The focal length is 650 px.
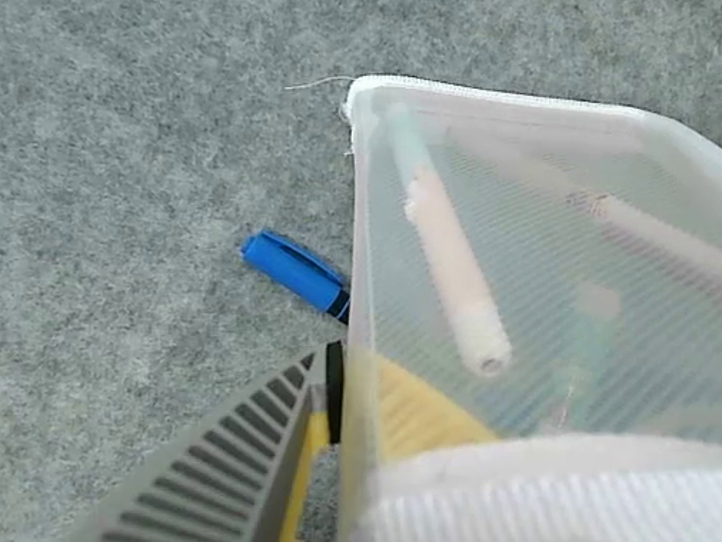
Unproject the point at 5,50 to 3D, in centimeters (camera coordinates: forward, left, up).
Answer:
(22.7, 12.3, 7.6)

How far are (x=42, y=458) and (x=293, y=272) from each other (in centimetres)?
11.9

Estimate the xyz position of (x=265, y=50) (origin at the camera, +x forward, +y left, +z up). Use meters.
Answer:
(0.235, 0.035, 0.080)

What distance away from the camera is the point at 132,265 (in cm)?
23.1

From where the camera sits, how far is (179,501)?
73mm

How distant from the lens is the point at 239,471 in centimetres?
8.0

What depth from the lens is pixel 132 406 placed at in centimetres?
24.4

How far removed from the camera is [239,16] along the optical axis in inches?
9.19

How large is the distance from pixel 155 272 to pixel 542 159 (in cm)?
13.7

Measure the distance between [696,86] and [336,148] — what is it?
5.16 inches

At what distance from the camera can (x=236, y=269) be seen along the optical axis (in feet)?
0.769

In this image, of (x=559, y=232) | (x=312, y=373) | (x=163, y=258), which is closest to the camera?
(x=312, y=373)

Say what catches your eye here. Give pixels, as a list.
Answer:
- pouch (569, 312)

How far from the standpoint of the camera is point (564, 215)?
7.37 inches

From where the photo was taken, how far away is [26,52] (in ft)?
0.747

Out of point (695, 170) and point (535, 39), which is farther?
point (535, 39)

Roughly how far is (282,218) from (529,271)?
0.095 m

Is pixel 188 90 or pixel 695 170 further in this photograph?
pixel 188 90
